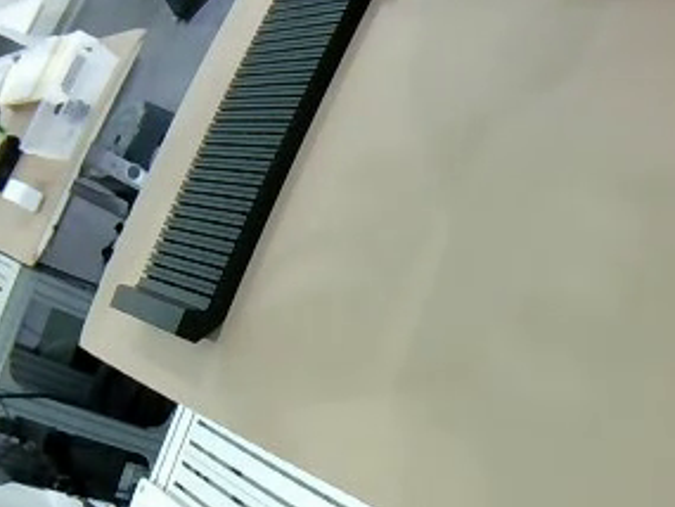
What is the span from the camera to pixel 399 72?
855mm

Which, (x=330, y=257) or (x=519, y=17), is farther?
(x=330, y=257)

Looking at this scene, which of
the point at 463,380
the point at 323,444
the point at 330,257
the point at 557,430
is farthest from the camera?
the point at 330,257

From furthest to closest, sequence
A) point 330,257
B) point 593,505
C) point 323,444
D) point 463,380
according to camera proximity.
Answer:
point 330,257 → point 323,444 → point 463,380 → point 593,505

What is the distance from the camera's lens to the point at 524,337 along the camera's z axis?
0.608 metres

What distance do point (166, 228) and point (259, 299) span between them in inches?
8.49

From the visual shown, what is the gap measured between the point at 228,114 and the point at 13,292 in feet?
3.760

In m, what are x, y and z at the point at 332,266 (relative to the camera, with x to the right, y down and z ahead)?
(-0.005, 0.012, 0.802)

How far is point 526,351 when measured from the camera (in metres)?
0.602

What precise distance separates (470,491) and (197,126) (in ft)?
2.279

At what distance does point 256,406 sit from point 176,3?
3.319 m

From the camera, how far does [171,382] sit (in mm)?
926

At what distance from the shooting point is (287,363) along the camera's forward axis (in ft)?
2.605

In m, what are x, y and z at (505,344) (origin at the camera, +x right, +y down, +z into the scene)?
(0.124, 0.067, 0.617)

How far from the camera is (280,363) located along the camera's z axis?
0.801 meters

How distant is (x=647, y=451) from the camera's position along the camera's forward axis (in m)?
0.501

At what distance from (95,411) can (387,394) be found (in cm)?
194.1

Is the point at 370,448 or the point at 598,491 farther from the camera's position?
the point at 370,448

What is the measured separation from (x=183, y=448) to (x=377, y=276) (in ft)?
1.720

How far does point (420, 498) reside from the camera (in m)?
0.618

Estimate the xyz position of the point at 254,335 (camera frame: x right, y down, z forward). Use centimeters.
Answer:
(-8.4, 8.0, 85.0)

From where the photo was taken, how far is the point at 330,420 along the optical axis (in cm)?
72.3
